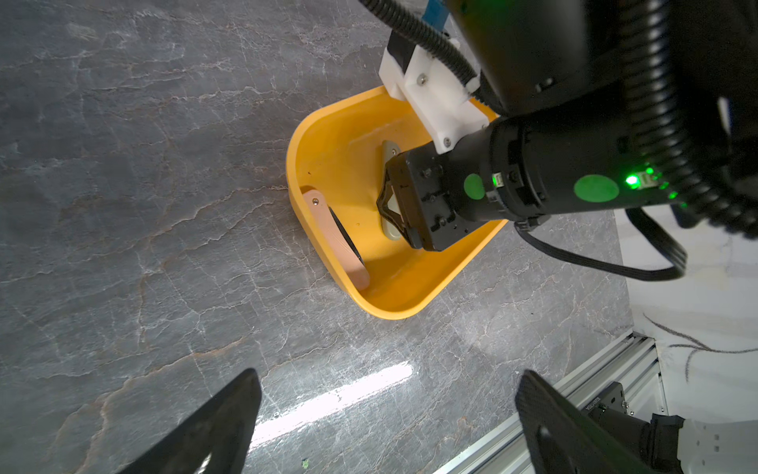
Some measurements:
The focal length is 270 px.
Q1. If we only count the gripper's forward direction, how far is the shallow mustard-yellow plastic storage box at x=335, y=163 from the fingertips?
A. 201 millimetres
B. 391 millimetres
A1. A

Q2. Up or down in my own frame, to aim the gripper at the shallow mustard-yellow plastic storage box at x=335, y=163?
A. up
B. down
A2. A

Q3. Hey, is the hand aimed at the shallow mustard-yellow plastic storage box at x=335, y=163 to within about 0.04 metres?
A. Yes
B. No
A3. B

